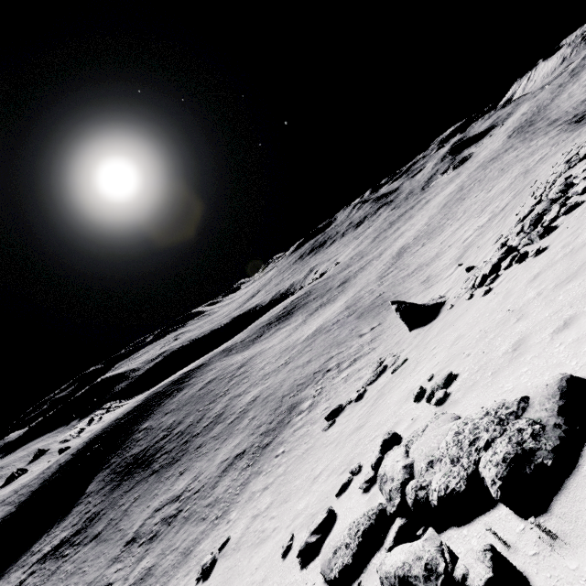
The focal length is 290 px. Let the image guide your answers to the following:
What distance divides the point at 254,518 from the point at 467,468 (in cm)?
1298

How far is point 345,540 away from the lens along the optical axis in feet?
18.6

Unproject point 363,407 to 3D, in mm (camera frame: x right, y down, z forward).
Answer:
(3374, 5463, 13930)

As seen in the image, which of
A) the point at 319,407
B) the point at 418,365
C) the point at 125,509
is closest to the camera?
the point at 418,365

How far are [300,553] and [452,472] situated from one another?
5.27 metres

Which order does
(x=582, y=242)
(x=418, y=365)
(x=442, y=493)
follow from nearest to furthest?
1. (x=442, y=493)
2. (x=582, y=242)
3. (x=418, y=365)

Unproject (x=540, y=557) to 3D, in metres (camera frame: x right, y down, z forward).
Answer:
(2.41, 2.57, 2.85)

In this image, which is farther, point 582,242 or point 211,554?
point 211,554

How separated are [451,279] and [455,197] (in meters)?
39.2

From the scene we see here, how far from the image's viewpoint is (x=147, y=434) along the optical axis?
43469 mm

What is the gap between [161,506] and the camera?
81.3 feet

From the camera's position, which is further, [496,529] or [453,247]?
[453,247]

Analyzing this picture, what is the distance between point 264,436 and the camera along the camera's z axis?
22531 mm

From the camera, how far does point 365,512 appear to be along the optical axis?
583 centimetres

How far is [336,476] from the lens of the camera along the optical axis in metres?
10.1

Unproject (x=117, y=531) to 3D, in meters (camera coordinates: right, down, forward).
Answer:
(-15.61, 21.23, 26.08)

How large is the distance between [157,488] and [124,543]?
4.81 meters

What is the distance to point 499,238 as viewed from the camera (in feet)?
66.4

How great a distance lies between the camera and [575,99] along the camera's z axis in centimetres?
7238

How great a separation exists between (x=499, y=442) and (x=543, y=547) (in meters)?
1.26

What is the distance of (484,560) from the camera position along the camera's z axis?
2.99 m

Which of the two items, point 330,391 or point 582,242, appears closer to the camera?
point 582,242

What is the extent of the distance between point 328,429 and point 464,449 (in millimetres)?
12044
